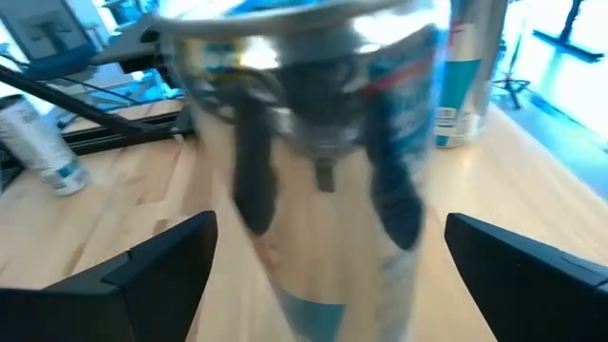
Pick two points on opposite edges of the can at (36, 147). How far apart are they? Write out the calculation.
Real size ≈ 6.1 cm
Opposite edges: (22, 161), (54, 131)
Apparent size = sqrt((54 - 22)^2 + (161 - 131)^2) = 44 px
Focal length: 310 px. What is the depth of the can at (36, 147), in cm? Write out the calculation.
Distance = focal length * real size / apparent size = 310 * 6.1 / 44 = 43.0 cm
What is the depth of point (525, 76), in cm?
223.0
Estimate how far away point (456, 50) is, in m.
0.176
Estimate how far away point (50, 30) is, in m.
2.521
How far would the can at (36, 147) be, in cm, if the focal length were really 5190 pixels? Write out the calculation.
Distance = focal length * real size / apparent size = 5190 * 6.1 / 44 = 719.5 cm
